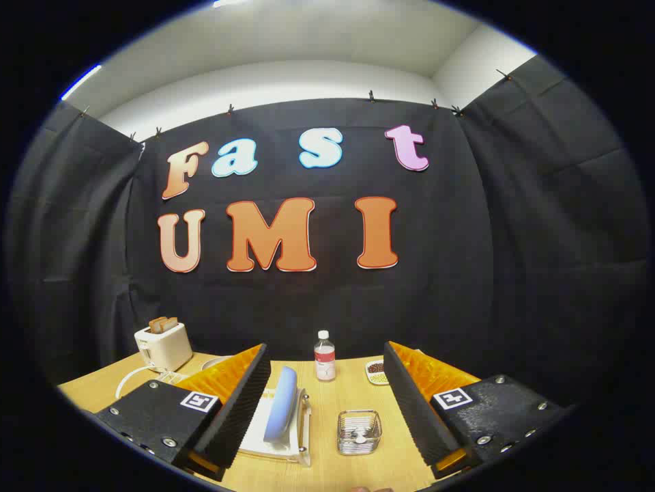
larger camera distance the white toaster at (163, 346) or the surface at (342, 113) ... The surface at (342, 113)
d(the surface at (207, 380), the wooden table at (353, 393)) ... 21.6 in
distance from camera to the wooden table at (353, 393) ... 18.4 in
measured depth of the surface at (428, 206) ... 32.1 in
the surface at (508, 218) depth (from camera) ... 26.1 in
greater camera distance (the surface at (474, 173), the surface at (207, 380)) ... The surface at (474, 173)
